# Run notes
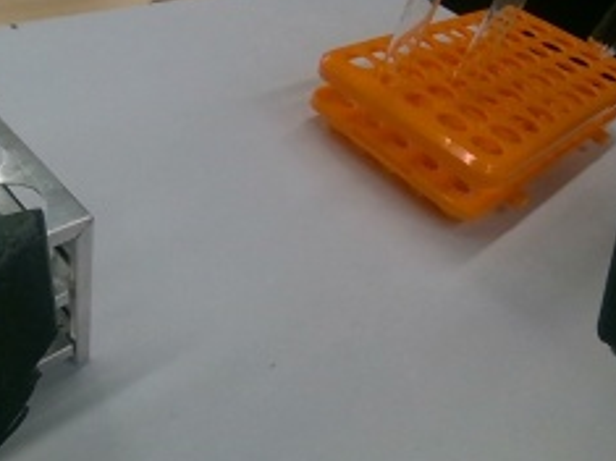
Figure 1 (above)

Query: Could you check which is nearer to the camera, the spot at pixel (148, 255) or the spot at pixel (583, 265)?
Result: The spot at pixel (148, 255).
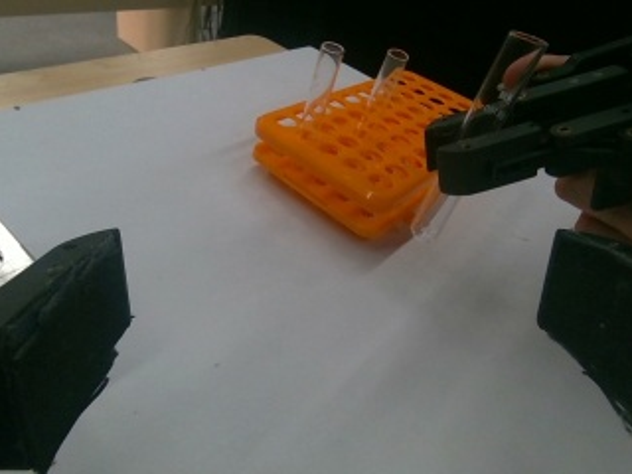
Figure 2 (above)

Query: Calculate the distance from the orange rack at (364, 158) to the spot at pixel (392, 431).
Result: 18.1 centimeters.
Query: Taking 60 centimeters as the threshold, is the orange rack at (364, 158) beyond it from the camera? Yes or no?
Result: No.
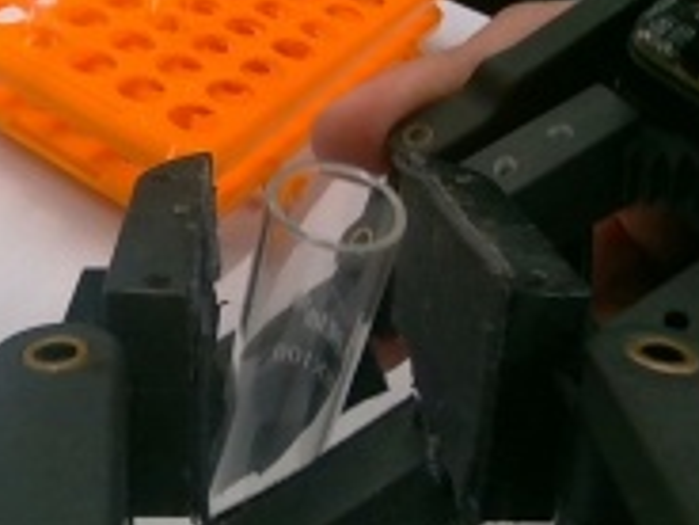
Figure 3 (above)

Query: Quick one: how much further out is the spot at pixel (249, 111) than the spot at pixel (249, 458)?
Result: 17.0 centimeters.
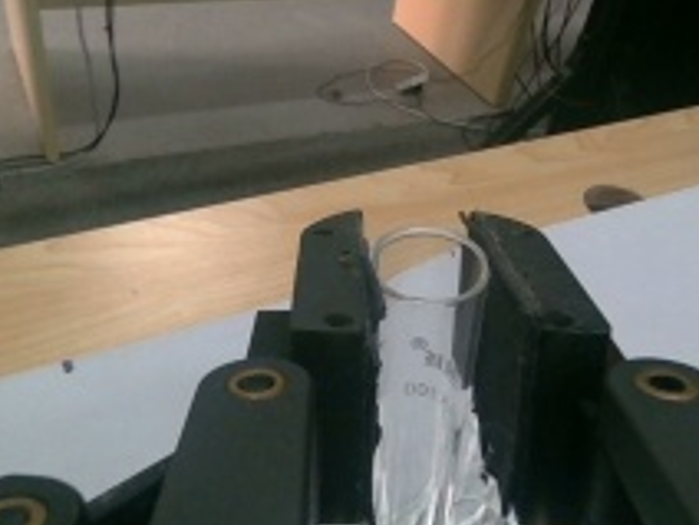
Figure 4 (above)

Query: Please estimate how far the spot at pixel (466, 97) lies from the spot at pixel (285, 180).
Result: 67.1 centimeters.
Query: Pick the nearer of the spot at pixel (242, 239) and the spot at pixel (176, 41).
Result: The spot at pixel (242, 239).
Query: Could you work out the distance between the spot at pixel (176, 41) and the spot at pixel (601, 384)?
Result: 211.8 centimeters.
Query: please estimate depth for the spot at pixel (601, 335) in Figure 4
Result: 7.9 centimeters.
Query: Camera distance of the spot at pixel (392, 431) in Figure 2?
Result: 21.9 centimeters.
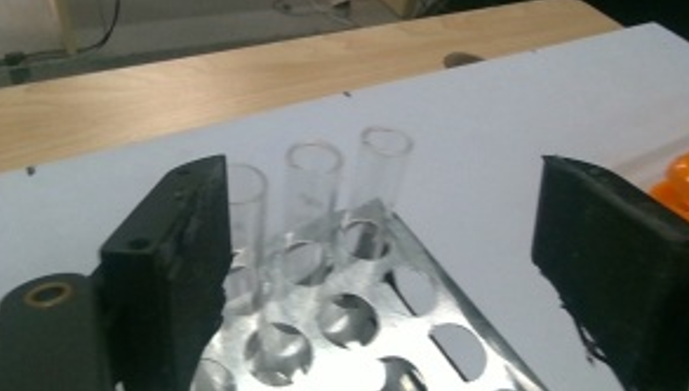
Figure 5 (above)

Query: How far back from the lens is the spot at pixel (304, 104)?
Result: 33.8 centimeters.
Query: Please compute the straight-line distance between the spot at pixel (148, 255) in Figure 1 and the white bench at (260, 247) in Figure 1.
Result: 5.4 centimeters.
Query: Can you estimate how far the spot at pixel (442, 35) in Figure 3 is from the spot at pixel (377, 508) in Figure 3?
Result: 38.6 centimeters.
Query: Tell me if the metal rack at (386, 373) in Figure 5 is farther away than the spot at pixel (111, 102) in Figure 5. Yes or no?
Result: No.
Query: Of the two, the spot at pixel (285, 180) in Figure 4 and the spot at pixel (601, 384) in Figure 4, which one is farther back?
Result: The spot at pixel (285, 180) in Figure 4.
